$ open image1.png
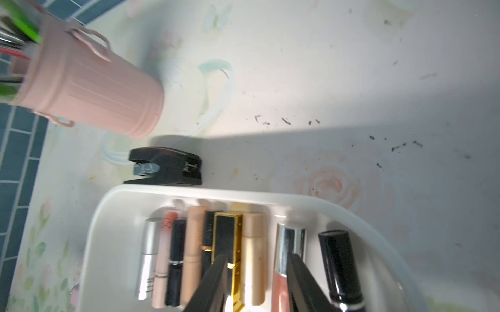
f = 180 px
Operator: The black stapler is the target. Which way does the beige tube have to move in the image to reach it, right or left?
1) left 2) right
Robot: 1) left
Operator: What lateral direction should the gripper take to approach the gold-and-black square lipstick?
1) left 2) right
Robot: 1) left
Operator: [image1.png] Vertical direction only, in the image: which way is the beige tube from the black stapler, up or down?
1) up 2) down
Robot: 2) down
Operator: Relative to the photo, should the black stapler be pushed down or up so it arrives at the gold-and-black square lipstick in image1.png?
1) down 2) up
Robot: 1) down
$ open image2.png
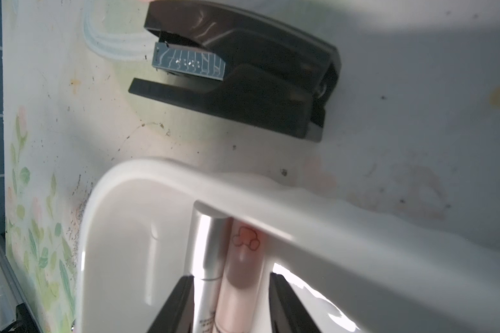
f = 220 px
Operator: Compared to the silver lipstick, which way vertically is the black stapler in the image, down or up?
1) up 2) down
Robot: 1) up
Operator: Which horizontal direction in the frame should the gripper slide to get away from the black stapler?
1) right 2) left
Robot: 2) left
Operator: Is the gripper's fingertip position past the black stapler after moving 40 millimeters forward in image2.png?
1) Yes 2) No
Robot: 1) Yes
